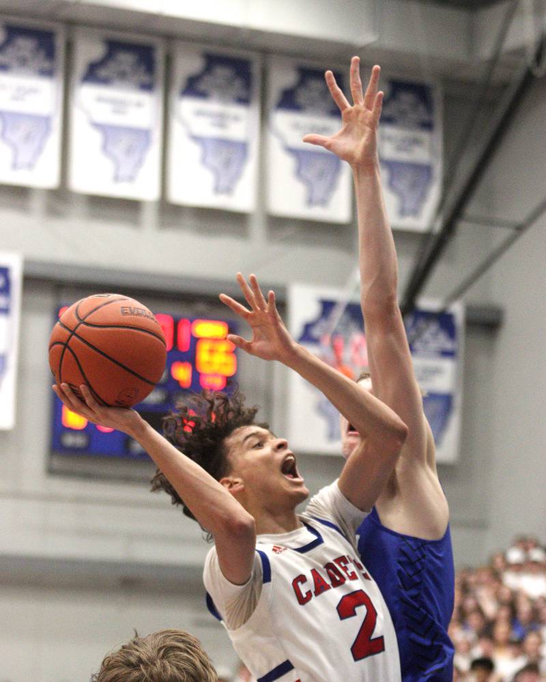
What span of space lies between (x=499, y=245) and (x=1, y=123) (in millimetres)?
6511

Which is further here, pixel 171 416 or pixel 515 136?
pixel 515 136

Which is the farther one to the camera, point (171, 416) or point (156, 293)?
point (156, 293)

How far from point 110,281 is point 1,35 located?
302 cm

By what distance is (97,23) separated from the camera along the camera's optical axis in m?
13.5

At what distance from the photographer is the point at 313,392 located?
43.5 feet

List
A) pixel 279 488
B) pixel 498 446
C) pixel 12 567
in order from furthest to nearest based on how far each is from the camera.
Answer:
pixel 498 446
pixel 12 567
pixel 279 488

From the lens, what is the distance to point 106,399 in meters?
3.01

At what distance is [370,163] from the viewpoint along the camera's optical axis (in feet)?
11.6

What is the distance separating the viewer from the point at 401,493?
3.52 m

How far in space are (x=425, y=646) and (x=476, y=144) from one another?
1252 centimetres

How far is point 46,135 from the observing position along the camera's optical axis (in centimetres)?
1302

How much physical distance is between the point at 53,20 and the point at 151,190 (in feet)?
7.36

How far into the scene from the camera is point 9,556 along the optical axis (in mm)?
12398

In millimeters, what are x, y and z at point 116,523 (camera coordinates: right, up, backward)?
(-1771, -2068, -12969)

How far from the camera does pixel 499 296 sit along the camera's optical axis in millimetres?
15055

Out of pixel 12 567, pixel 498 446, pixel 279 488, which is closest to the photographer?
pixel 279 488

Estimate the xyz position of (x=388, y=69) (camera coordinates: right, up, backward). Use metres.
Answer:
(1.46, 3.44, -14.51)

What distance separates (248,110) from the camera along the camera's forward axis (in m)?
13.9

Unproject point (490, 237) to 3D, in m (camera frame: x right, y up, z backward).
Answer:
(2.88, 1.38, -15.22)

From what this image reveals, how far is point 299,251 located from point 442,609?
10950mm

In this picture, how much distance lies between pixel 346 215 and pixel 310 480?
330 centimetres

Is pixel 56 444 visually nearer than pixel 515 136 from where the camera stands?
Yes
